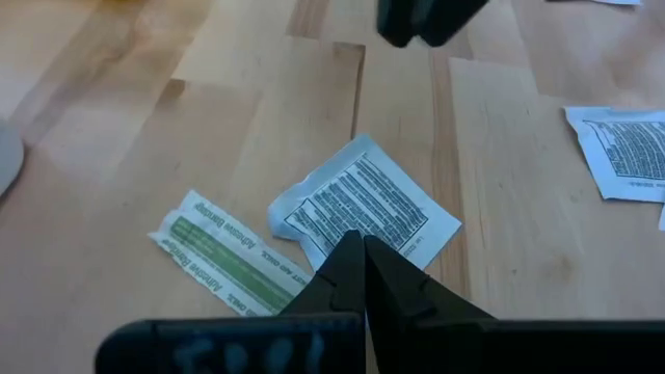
Pulling a string tight with the white packet at (363,208) as the anchor and the green strip at (224,255) as the far end, which way does it stretch in the image, left or right?
Answer: left
In a photo editor, should I drag the green strip at (224,255) left or right to bring it horizontally closer to the white packet at (363,208)?
Answer: right
